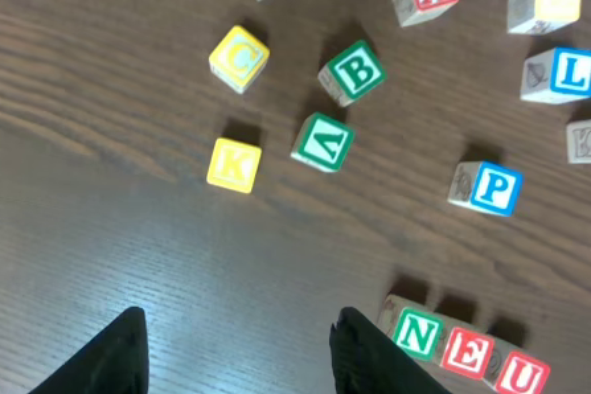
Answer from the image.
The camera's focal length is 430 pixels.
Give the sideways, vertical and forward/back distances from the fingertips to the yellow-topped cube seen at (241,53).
3 millimeters to the right, 23 millimeters up and 216 millimeters forward, gripper frame.
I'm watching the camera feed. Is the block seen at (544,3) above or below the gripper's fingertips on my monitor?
The block seen at (544,3) appears above the gripper's fingertips in the camera image.
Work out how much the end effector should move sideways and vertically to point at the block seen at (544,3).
Correction is 204 millimeters to the right and 54 millimeters up.
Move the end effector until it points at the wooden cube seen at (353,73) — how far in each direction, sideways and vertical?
Jog 77 millimeters to the right and 12 millimeters up.
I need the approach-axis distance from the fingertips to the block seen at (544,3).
That'd be 235 millimeters.
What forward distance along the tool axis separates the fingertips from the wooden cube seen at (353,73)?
Approx. 213 millimeters.
